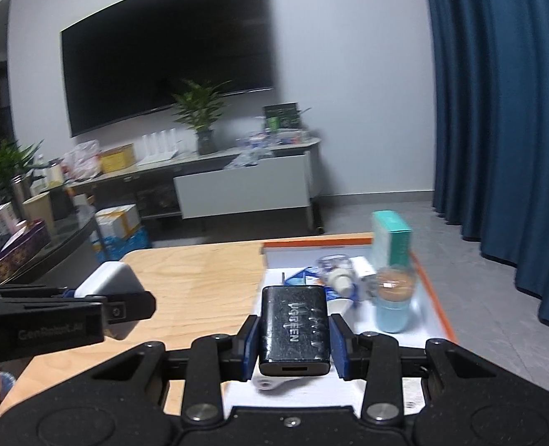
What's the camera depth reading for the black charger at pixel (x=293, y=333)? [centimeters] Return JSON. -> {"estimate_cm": 12}
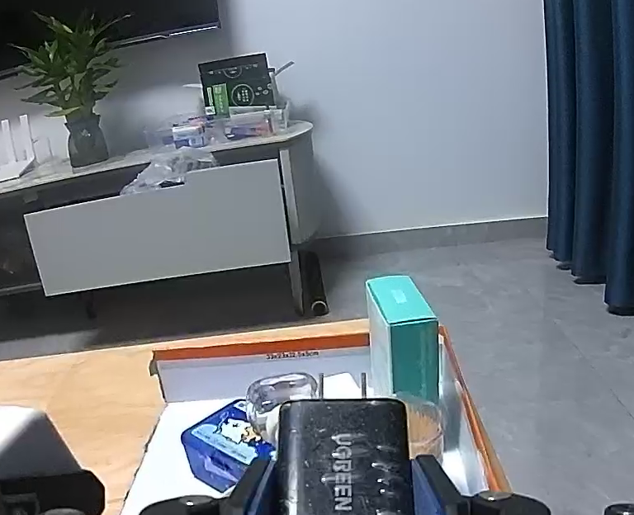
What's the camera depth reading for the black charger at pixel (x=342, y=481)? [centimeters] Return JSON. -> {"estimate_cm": 12}
